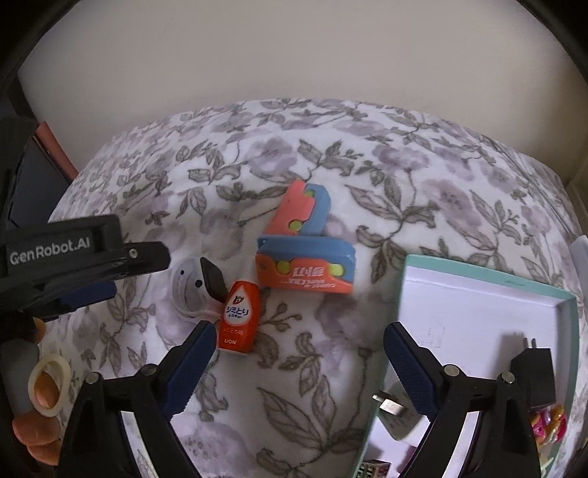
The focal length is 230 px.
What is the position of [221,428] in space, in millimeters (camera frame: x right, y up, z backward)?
(-58, -127, -128)

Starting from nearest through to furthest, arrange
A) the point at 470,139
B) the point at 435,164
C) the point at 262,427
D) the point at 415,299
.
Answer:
the point at 262,427 < the point at 415,299 < the point at 435,164 < the point at 470,139

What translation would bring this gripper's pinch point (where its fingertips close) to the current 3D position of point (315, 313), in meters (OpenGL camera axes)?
(0.012, -0.004, -0.035)

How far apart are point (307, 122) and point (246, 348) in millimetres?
297

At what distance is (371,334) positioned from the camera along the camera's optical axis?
151 millimetres

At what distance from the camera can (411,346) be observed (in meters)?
0.083

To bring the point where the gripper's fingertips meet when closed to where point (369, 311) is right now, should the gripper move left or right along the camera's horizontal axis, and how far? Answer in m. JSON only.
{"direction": "right", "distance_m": 0.052}

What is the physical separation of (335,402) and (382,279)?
99 mm

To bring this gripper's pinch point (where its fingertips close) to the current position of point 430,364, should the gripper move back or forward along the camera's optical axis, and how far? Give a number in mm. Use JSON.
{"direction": "back", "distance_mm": 59}

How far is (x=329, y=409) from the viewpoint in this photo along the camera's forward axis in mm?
130

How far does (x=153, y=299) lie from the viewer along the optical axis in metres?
0.186

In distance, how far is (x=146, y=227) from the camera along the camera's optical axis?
232mm

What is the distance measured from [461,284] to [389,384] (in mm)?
98

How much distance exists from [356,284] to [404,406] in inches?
3.84

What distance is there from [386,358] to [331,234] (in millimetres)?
111

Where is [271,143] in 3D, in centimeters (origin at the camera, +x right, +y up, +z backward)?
(-3.4, 14.4, -25.7)

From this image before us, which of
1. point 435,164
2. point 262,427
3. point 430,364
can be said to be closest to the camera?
point 430,364

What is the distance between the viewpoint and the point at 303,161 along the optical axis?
0.240 metres

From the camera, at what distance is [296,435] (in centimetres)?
12.2

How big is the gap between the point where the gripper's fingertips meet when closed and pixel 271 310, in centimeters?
4.5

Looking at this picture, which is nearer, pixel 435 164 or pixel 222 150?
pixel 435 164

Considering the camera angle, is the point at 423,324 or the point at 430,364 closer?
the point at 430,364

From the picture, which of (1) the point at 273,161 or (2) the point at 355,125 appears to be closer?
(1) the point at 273,161

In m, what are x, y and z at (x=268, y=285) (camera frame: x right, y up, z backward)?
(-0.022, -0.020, -0.166)

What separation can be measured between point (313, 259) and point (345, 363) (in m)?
0.076

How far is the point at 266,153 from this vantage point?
0.825ft

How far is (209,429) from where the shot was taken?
0.127 m
